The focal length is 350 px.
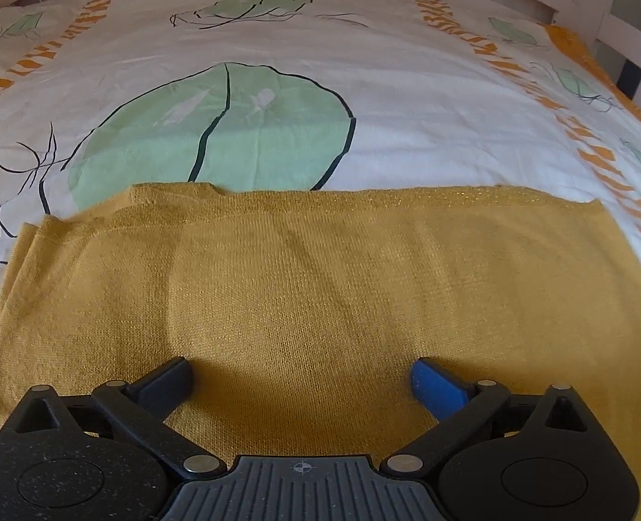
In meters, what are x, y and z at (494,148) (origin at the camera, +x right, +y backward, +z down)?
(0.140, -0.240, -0.091)

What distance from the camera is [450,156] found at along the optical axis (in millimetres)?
221

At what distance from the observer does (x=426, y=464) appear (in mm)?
59

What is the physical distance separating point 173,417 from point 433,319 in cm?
11.0

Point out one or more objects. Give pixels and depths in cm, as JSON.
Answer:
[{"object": "mustard-yellow knitted garment", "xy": [306, 276], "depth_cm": 14.7}, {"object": "bed cover", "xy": [422, 114], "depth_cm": 26.0}]

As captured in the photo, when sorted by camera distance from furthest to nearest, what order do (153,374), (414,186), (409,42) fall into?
(409,42)
(414,186)
(153,374)

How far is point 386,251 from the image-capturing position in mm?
159

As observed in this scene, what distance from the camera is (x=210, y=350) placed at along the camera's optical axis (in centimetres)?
12.4

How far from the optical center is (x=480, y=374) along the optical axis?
0.123 m

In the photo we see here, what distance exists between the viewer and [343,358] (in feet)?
0.411

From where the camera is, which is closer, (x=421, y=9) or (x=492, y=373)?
(x=492, y=373)

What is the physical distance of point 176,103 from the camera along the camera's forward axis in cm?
25.7

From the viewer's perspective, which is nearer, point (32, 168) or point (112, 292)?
point (112, 292)

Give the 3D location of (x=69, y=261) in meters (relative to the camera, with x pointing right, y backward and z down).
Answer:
(-0.132, -0.146, -0.002)

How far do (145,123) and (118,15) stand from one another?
0.595 m

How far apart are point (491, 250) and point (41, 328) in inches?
8.99

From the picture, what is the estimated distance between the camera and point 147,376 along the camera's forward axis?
0.306ft

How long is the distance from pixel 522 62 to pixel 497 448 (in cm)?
67.2
